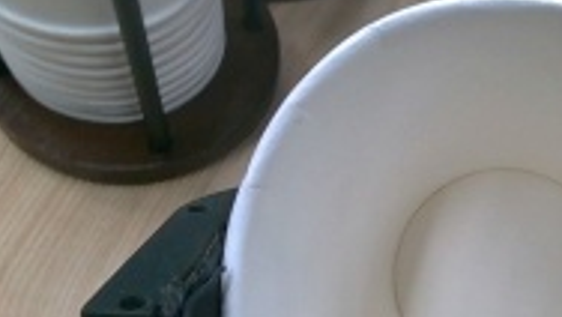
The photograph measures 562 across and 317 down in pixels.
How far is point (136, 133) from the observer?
0.242 metres

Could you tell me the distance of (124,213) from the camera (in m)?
0.239

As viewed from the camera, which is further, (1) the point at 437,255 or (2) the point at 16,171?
(2) the point at 16,171

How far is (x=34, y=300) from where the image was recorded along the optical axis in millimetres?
223

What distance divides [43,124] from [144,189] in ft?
0.130

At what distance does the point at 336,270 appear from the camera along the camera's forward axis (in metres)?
0.106

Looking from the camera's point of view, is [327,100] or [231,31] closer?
[327,100]

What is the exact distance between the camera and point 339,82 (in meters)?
0.083

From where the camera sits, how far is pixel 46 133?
24.3 cm

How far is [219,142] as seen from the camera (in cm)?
24.3

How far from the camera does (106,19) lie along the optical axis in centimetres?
20.4

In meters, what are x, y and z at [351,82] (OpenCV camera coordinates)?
(0.009, -0.010, 0.084)

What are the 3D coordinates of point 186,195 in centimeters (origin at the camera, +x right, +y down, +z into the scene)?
(-3.2, 1.4, 24.3)

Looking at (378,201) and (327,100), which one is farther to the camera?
(378,201)

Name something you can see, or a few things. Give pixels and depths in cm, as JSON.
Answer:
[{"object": "white paper cup", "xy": [515, 297], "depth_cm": 12.9}]

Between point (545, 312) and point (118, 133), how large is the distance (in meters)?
0.164

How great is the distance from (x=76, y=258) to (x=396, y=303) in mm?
130

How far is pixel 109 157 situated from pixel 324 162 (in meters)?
0.161
